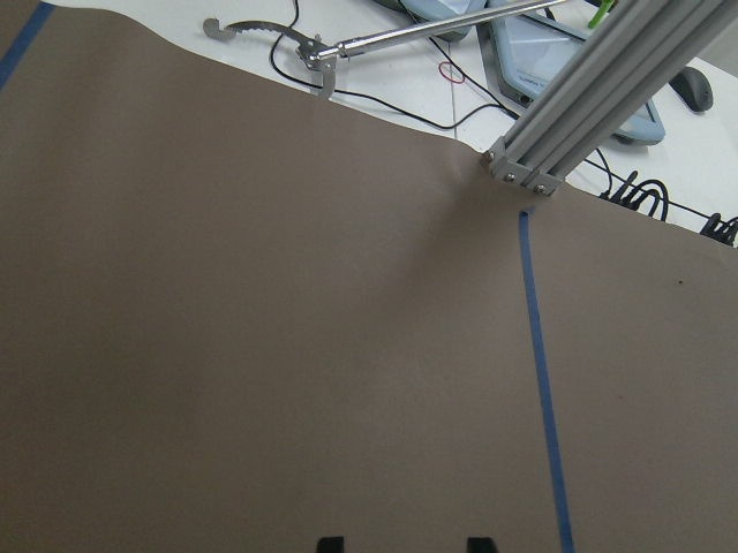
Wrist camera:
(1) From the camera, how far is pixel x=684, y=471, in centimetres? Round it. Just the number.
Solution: 40
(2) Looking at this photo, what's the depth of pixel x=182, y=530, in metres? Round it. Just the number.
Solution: 0.25
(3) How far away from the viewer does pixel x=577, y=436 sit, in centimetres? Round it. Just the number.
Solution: 37
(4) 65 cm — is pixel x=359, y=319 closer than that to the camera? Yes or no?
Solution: Yes.
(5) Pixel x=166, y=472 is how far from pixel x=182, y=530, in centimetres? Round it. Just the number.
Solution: 3
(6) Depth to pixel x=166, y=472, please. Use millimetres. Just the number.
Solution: 262
